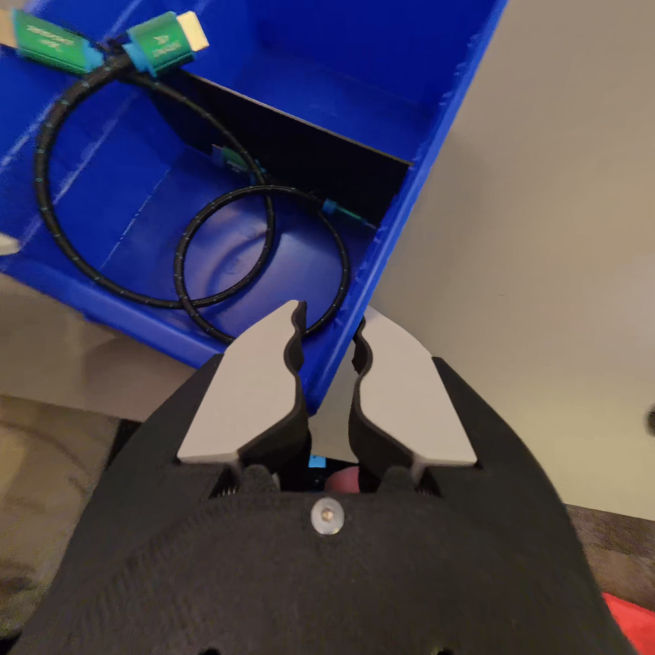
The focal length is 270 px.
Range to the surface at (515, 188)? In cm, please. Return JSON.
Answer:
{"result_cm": 23.2}
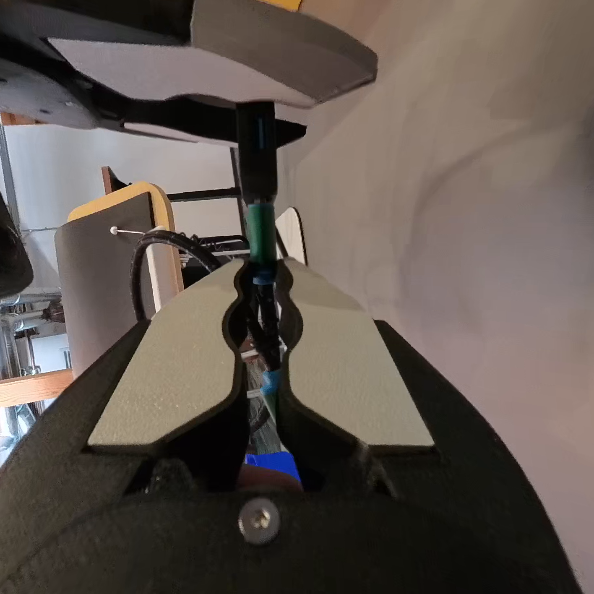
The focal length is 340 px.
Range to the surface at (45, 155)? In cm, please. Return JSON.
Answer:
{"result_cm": 397.1}
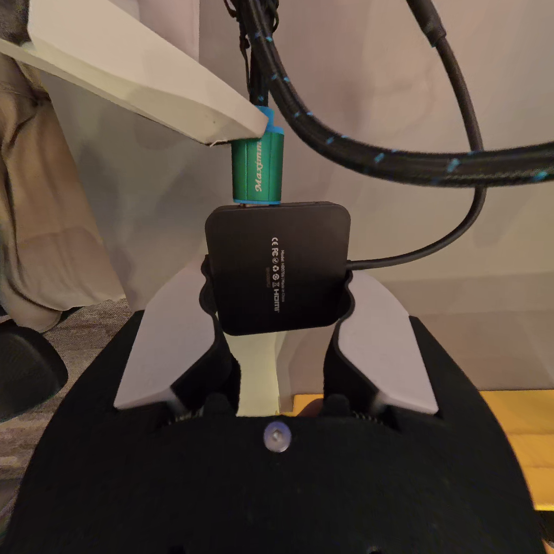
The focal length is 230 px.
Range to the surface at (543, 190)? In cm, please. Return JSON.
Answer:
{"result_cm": 17.6}
